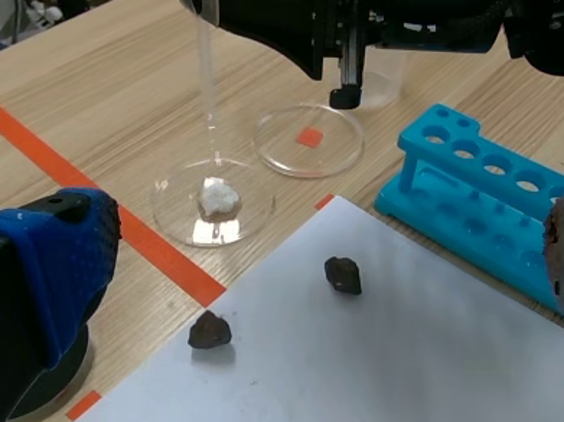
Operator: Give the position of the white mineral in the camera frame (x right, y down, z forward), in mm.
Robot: [-45, -12, 422]
